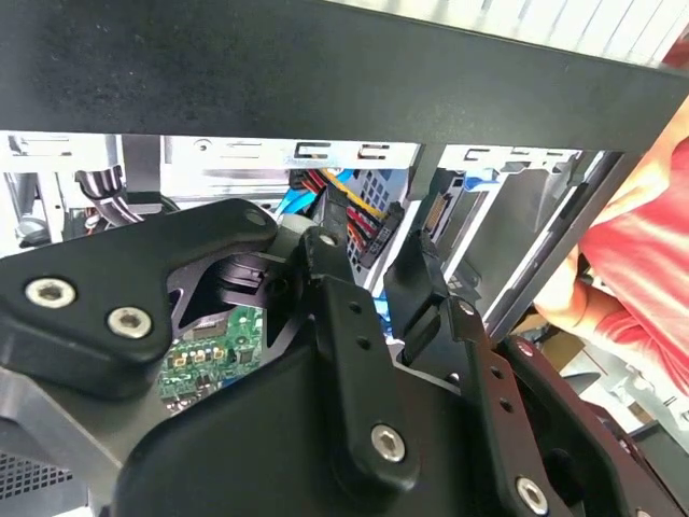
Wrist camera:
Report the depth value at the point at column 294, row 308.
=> Approximately 11.1 cm.
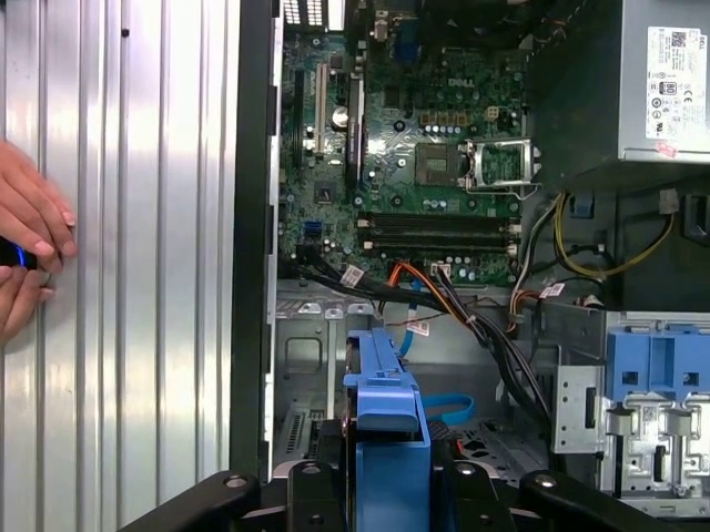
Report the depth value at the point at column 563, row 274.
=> Approximately 44.9 cm.
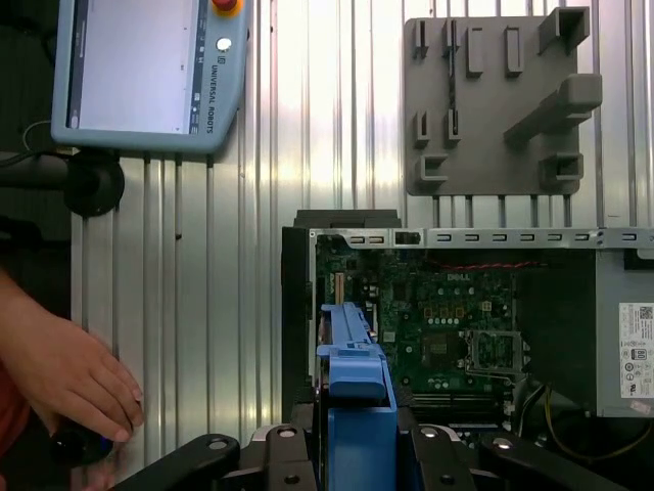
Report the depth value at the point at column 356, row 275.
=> Approximately 47.5 cm.
